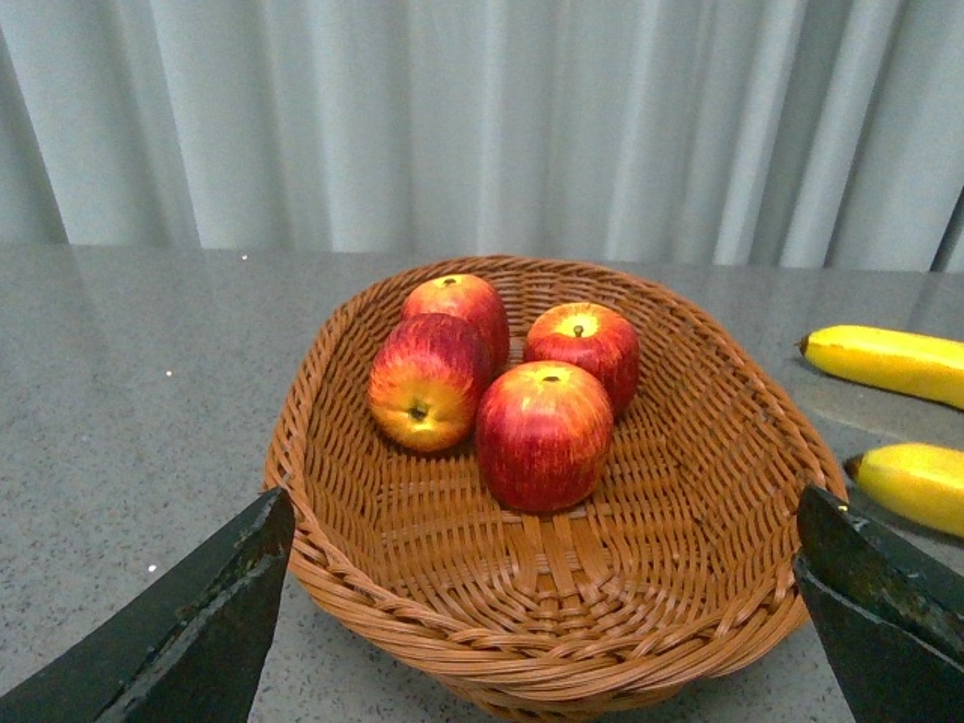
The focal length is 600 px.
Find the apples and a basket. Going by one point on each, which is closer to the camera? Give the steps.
Apples: at (543, 433), depth ~ 27.0 cm
Basket: at (558, 619), depth ~ 24.4 cm
Comparison: 24.4 < 27.0
Closer to the camera: basket
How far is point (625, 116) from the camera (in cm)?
60.2
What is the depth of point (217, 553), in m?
0.08
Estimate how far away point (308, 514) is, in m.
0.21
